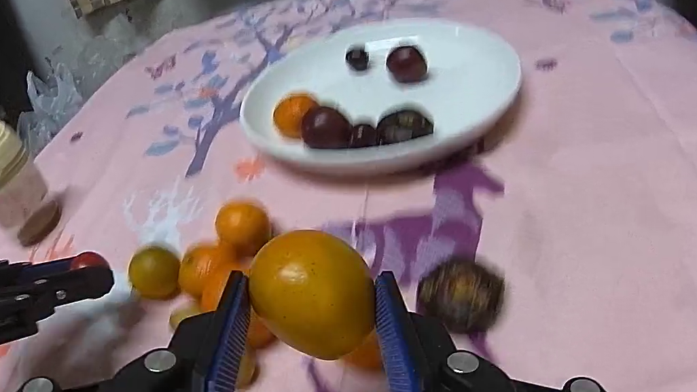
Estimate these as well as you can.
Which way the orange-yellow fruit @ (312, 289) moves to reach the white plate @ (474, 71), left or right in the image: right.
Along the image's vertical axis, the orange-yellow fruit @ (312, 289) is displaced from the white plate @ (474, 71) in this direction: down.
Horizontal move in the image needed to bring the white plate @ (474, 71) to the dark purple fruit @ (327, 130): left.
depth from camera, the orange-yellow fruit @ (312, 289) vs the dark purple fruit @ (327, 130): closer
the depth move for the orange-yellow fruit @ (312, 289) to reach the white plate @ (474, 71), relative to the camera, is farther
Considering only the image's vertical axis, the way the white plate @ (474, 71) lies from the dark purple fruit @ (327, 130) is up.
